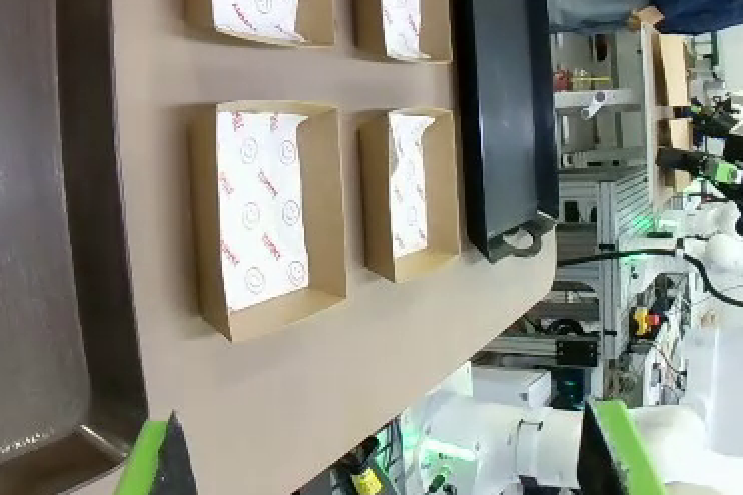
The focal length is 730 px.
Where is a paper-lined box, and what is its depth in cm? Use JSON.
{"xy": [393, 251], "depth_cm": 65.9}
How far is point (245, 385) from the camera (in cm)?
48.0
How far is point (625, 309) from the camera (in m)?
2.561
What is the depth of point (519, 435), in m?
0.971
